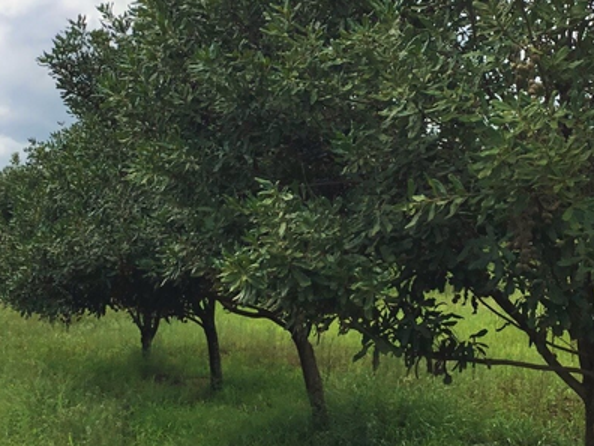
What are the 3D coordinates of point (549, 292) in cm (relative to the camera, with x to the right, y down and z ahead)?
(182, 50, 490)

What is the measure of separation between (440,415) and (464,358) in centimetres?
548

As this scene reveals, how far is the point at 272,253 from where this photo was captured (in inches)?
207

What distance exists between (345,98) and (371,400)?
7.86m

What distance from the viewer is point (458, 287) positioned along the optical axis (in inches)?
225

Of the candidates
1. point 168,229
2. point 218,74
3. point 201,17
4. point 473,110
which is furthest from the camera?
point 168,229

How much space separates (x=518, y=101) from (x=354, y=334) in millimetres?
16228

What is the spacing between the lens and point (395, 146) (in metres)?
5.35

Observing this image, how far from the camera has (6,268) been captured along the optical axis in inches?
611

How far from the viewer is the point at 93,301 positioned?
14321 mm

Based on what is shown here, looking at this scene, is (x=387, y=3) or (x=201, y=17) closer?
(x=387, y=3)

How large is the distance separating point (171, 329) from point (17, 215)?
34.0ft

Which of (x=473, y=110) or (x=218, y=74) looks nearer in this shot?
(x=473, y=110)

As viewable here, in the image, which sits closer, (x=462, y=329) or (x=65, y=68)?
(x=65, y=68)

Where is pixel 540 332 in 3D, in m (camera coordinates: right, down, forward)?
(2.28, 1.02, 6.38)

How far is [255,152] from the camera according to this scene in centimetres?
681

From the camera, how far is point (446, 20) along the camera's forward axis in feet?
17.9

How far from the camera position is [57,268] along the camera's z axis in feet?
42.6

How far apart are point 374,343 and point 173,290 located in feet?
27.9

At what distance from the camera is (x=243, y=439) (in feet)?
36.2

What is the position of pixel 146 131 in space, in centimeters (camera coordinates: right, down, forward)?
(-181, -111, 829)

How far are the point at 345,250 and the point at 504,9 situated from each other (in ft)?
7.35

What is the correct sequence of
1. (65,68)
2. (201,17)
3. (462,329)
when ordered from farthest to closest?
(462,329) → (65,68) → (201,17)
